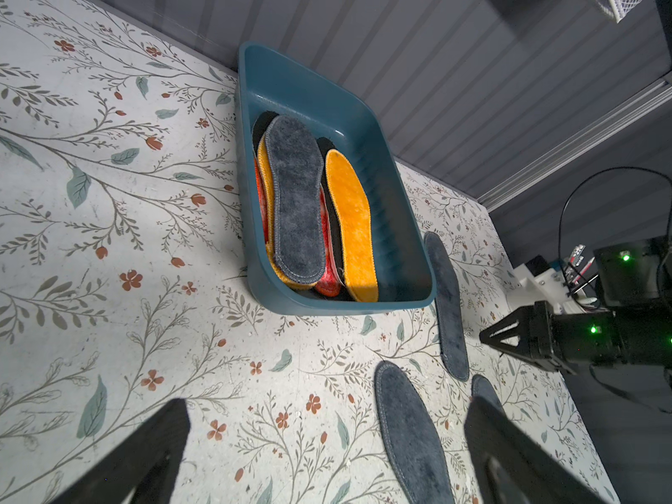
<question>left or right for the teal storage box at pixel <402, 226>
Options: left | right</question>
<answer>right</answer>
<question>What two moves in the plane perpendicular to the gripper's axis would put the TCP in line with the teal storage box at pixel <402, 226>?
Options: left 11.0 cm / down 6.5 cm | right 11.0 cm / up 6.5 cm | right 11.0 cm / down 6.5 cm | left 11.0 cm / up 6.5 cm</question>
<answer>right 11.0 cm / down 6.5 cm</answer>
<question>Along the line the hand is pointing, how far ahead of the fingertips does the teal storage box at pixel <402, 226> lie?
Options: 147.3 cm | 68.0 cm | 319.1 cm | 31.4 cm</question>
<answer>31.4 cm</answer>
